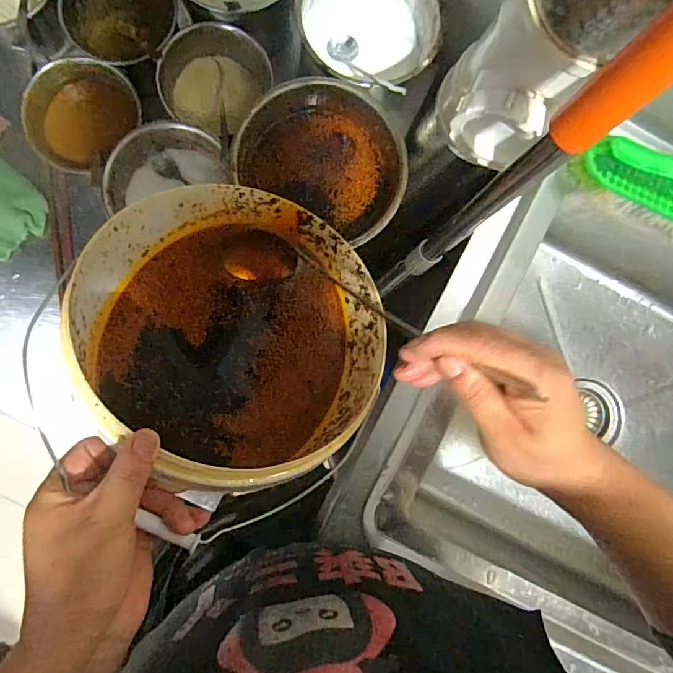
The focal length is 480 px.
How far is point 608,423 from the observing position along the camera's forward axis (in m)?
0.737

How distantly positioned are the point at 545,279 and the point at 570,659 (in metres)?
0.464

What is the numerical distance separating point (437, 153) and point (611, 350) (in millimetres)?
406

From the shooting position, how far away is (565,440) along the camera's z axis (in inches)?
11.59

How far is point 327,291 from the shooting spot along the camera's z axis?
444 mm

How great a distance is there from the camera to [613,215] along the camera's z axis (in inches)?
21.96

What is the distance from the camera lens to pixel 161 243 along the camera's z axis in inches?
16.35

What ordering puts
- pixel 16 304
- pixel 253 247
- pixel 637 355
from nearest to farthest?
pixel 253 247, pixel 16 304, pixel 637 355

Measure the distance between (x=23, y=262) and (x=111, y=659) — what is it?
45.8 cm

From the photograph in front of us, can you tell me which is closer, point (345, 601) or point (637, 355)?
point (345, 601)

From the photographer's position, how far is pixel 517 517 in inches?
27.35

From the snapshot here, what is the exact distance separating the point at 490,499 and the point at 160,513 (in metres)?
0.530

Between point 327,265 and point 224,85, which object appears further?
point 224,85

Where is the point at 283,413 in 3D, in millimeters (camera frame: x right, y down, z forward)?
(-50, 70, 443)

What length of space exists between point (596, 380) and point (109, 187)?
70.7 cm

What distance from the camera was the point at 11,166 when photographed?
1.747ft

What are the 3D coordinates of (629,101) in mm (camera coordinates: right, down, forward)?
(153, -124, 252)

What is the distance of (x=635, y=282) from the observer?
28.00 inches

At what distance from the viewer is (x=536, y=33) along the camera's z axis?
32.2cm

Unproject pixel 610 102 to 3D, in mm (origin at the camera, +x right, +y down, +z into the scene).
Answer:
(146, -126, 257)

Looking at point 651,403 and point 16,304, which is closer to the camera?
point 16,304

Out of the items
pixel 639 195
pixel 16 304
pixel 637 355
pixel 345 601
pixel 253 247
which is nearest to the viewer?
pixel 345 601

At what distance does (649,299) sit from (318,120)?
0.549 m
